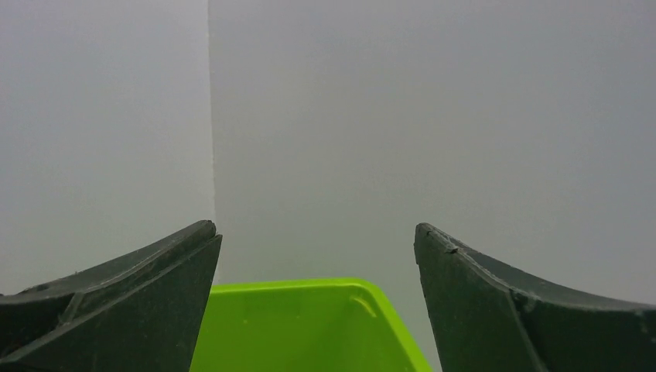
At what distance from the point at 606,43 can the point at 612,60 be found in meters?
0.019

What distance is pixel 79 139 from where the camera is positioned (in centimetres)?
35.6

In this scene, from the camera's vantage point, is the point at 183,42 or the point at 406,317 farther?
the point at 406,317

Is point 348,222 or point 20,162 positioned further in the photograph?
point 348,222

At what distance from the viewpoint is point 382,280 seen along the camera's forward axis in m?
0.555

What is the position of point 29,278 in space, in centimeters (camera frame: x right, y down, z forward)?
(-29.3, 8.7, 32.6)

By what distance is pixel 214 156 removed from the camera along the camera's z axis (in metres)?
0.579

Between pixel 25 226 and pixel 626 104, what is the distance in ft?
2.129

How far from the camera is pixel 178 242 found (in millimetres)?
112

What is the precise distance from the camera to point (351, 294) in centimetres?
47.8

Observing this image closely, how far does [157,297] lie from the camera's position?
97mm

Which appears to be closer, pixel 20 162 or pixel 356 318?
pixel 20 162

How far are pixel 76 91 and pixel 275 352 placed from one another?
0.407m

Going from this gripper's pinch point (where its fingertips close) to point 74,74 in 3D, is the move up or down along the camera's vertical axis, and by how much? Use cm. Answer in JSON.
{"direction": "up", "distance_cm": 13.6}

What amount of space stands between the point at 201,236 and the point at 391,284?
472 millimetres

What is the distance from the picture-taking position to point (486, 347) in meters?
0.081

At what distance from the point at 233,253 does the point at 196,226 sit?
1.749ft

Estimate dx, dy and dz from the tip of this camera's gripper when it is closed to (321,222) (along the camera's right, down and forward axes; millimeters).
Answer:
(-3, 36, 408)

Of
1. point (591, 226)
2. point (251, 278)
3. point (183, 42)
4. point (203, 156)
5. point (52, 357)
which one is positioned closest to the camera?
point (52, 357)

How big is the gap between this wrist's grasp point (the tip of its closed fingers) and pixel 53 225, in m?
0.333

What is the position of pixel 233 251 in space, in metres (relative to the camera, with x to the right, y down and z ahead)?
(-0.177, 0.116, 0.638)

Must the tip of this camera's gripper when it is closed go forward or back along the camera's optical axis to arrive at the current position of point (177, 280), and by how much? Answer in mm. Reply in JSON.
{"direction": "back", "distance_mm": 41}

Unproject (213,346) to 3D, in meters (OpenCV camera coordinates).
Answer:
(-0.153, 0.211, 0.451)

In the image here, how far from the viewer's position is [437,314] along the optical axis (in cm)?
11.7

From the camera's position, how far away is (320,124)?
50.6 cm

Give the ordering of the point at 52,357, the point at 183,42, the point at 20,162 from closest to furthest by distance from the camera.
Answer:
the point at 52,357 < the point at 20,162 < the point at 183,42

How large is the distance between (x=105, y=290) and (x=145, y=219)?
1.410 feet
